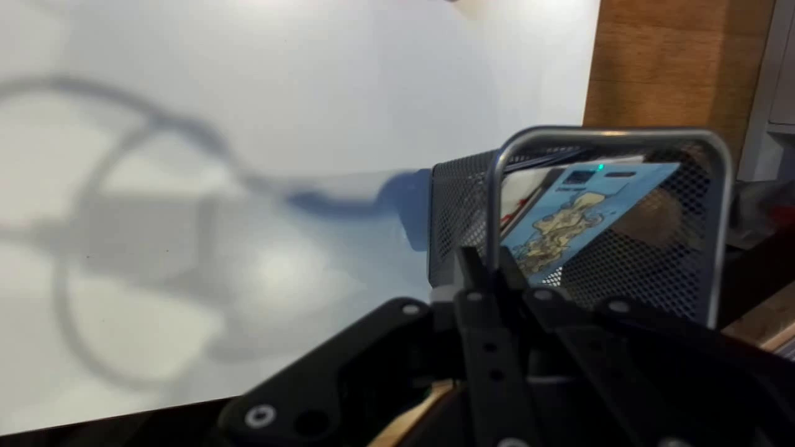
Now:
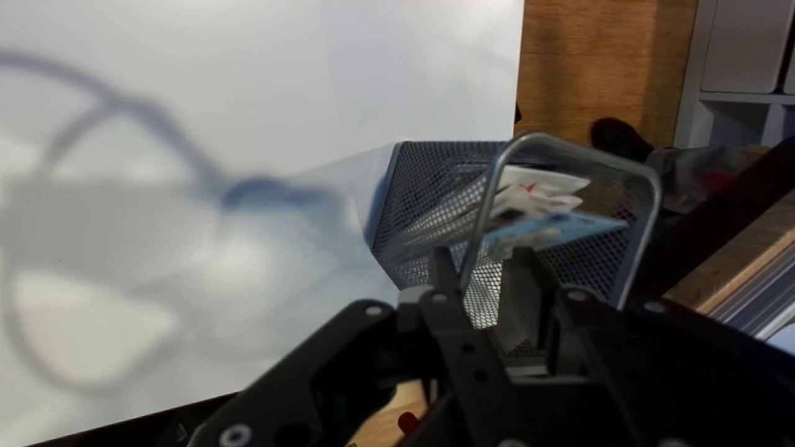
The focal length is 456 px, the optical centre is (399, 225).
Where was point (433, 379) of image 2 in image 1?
on the gripper
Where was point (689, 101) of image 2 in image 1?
[756, 133]
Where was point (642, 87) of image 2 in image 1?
[705, 117]
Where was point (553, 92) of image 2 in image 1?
[607, 119]
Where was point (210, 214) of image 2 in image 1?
[259, 220]
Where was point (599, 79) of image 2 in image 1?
[657, 108]
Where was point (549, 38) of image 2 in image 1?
[605, 64]
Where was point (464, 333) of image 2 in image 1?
on the gripper
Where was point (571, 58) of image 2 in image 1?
[628, 85]
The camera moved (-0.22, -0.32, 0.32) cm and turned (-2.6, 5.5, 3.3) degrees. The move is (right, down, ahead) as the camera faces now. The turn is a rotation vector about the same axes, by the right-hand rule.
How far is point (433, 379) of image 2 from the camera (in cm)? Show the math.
Same point in image 1: it moves with the camera, so can't triangulate
Estimated depth: about 10.6 cm
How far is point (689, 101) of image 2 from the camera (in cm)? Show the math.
Same point in image 1: (756, 133)
Lens distortion: small
Without the rotation = (756, 133) rotated by (2.6, -5.5, -3.3) degrees = (688, 100)
Parallax in x = 688 - 689 = -1 px, too small to triangulate
Estimated depth: about 137.6 cm
